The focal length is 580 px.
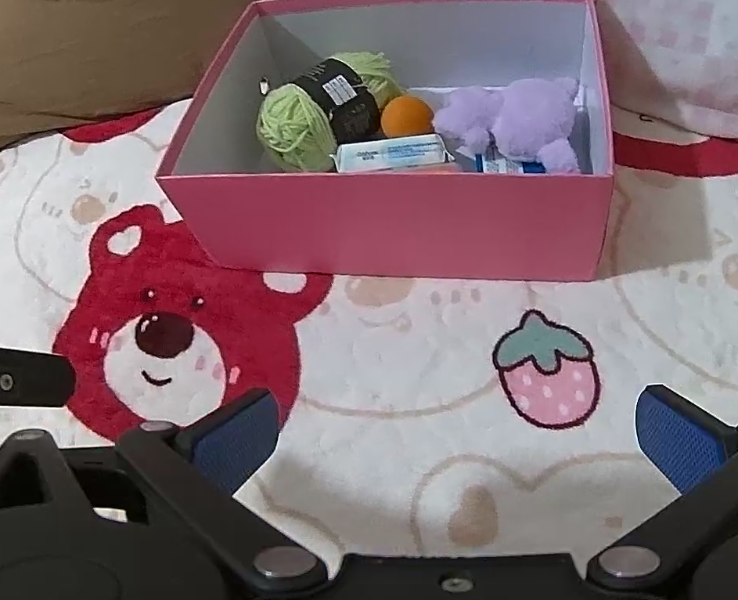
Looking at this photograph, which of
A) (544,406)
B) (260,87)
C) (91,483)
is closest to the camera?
(91,483)

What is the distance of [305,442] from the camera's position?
0.356m

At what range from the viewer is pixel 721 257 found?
1.153 ft

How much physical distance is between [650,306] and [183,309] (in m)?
0.334

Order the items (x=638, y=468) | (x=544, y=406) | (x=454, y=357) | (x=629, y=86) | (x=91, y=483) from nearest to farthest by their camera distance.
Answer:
(x=91, y=483) < (x=638, y=468) < (x=544, y=406) < (x=454, y=357) < (x=629, y=86)

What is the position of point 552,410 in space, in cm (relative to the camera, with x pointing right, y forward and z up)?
(10.7, 33.1, -6.7)

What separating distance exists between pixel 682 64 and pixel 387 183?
0.268m

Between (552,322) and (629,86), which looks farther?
(629,86)

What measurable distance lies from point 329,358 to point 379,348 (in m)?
0.034

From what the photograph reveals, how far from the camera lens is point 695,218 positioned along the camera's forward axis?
37.3 centimetres

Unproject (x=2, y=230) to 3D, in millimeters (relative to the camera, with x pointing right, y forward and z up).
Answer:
(-403, 542, 66)

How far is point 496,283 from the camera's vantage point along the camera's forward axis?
388 mm

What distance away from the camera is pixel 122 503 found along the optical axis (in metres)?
0.090

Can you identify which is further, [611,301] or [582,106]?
[582,106]

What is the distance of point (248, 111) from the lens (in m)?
0.473

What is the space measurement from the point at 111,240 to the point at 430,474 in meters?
0.349

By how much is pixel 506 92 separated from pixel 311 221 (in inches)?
6.81

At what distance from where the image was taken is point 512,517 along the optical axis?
0.302 meters

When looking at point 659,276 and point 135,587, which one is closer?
point 135,587

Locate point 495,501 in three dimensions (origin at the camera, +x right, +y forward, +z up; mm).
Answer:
(68, 309, -114)

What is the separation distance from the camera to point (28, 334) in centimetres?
45.2

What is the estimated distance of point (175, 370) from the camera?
40.4 cm

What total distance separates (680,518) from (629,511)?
10.23 inches
